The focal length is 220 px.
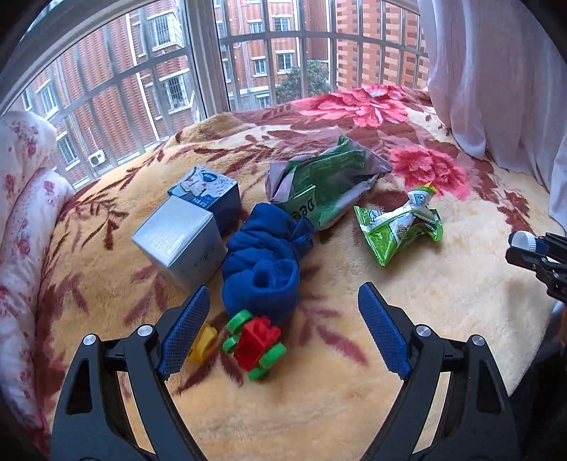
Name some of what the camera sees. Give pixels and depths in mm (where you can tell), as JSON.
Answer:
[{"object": "cap", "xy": [525, 240]}, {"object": "blue cloth", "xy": [266, 262], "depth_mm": 149}, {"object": "larger green-and-grey bag", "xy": [326, 184], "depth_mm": 255}, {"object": "yellow toy", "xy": [204, 340], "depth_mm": 159}, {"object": "crumpled small green wrapper", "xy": [400, 227], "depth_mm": 198}, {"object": "grey box", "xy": [181, 241], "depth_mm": 159}]

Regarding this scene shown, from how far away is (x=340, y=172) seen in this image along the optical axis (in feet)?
0.863

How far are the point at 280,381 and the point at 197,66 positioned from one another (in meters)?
0.555

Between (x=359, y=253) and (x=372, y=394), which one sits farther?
(x=359, y=253)

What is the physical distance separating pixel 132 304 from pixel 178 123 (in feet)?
1.774

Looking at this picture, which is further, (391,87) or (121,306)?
(391,87)

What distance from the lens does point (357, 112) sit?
47.0 cm

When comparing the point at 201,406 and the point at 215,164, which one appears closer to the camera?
the point at 201,406

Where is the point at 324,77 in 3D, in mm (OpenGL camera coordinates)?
(127, 500, -577)

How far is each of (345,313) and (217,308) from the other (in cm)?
11.9

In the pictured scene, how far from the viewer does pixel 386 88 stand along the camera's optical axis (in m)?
0.533

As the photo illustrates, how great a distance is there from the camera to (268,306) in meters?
0.135

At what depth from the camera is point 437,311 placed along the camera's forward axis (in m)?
0.158

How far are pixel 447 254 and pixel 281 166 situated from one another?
0.222 m

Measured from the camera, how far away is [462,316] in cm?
14.3

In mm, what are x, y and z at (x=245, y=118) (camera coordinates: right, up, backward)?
(-93, 260, -453)

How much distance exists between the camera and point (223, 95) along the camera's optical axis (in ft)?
1.402

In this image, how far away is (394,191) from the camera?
28.7 centimetres
